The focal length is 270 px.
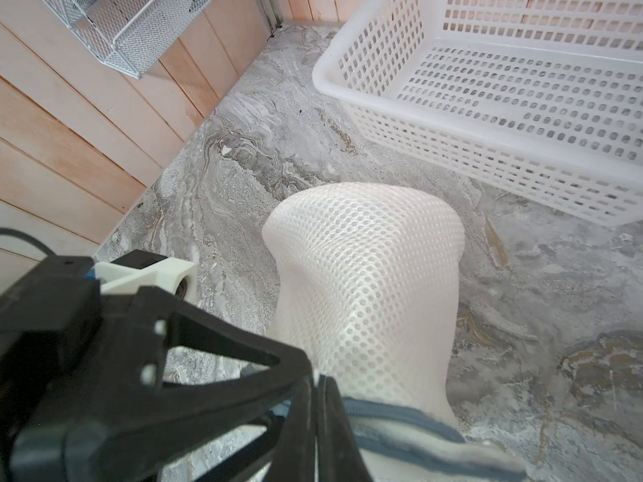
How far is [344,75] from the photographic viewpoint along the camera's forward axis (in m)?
0.329

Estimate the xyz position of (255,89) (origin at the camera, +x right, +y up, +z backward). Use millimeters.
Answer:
(-128, 272, -513)

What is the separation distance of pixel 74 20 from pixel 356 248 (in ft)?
1.667

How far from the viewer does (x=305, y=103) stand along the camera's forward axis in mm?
449

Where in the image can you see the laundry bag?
[366,291]

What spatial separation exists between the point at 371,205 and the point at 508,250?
194mm

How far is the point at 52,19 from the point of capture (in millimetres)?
370

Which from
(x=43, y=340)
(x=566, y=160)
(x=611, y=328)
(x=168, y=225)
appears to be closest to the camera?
(x=43, y=340)

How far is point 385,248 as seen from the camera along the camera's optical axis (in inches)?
5.43

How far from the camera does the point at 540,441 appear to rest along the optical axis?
20.6 centimetres

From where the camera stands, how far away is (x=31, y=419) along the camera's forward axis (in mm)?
68

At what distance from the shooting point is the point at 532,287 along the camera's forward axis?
0.813 feet

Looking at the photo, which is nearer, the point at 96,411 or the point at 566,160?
the point at 96,411

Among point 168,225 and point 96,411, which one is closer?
point 96,411

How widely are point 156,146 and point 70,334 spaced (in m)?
0.570

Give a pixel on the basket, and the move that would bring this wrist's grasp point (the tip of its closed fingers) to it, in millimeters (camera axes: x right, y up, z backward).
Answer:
(491, 174), offset (169, 111, -173)

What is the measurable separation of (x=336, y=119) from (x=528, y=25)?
25.8cm

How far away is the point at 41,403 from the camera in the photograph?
7.0 centimetres

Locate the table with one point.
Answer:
(595, 334)

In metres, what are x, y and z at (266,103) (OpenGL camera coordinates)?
(-0.101, 0.233, -0.484)
